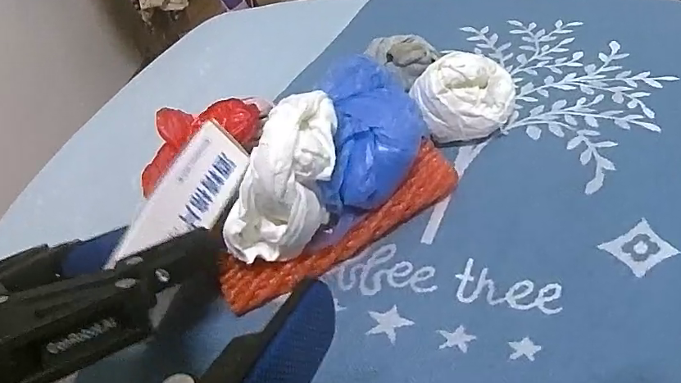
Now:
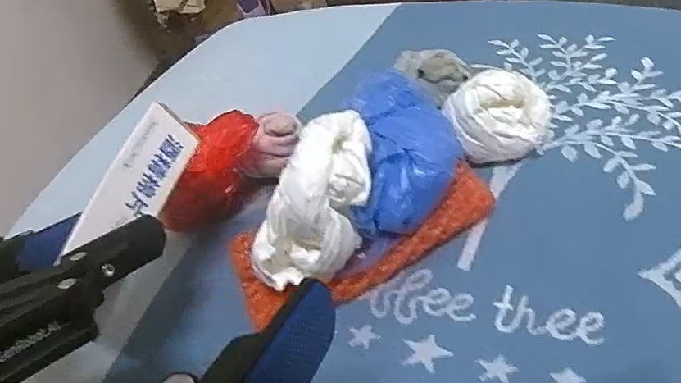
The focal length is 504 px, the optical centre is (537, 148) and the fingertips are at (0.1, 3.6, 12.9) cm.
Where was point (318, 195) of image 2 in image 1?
[284, 170]
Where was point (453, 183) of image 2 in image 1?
[417, 161]
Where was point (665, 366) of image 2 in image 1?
[623, 335]
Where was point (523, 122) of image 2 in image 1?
[486, 102]
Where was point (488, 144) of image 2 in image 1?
[452, 124]
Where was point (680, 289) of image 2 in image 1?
[638, 260]
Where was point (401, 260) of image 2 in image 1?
[366, 235]
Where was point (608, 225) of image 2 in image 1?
[569, 200]
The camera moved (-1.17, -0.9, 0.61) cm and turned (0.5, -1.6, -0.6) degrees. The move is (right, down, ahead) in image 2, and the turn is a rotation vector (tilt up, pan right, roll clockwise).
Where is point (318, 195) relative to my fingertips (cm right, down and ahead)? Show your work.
Same point in image 1: (284, 170)
Lens distortion: too large to triangulate
Depth by eye ≈ 17.4 cm
Right of the camera ≈ -8.2 cm
Down from the camera ≈ 1.8 cm
From the fingertips = (right, down, depth) - fingertips = (-8.2, 1.8, 17.4) - (0.1, 3.6, 12.9) = (-8.3, -1.8, 4.5) cm
Is that point where the fingertips would close? no
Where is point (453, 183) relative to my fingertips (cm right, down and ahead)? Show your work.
Same point in image 1: (417, 161)
Lens distortion: too large to triangulate
Depth by eye ≈ 23.9 cm
Right of the camera = (x - centre x) · depth / focal length = (453 - 537) · 23.9 / 504 = -4.0 cm
Down from the camera = (y - centre y) · depth / focal length = (183 - 148) · 23.9 / 504 = 1.7 cm
From the fingertips = (right, down, depth) - fingertips = (-4.0, 1.7, 23.9) - (0.1, 3.6, 12.9) = (-4.1, -1.9, 11.0) cm
Is that point where the fingertips would close? no
